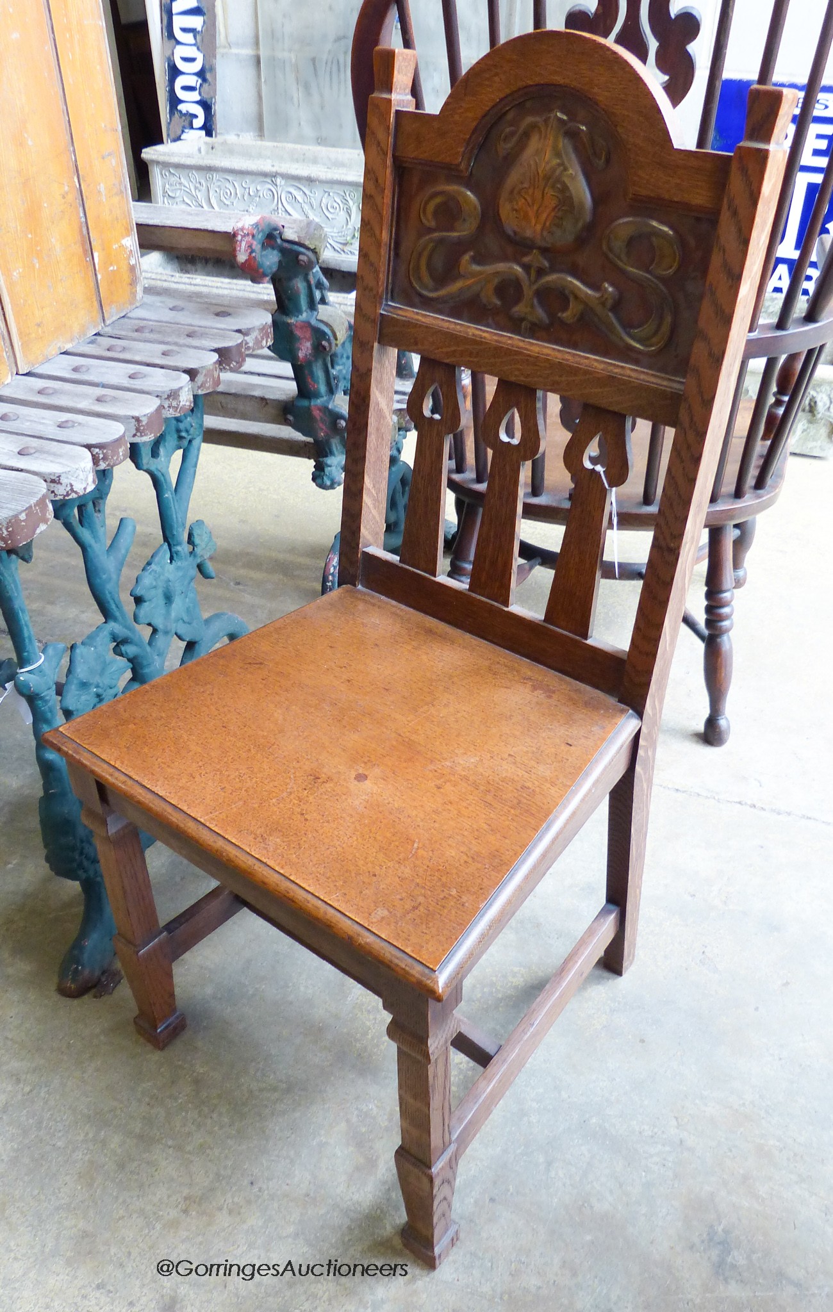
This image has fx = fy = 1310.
> Estimate the camera's range to the white concrete planter. [metres]
3.13 metres
> The chair back splat @ x=550, y=310 — how long is it? [metres]
0.51 metres
> The chair back splat @ x=550, y=310: how wide? [metres]
0.32 metres
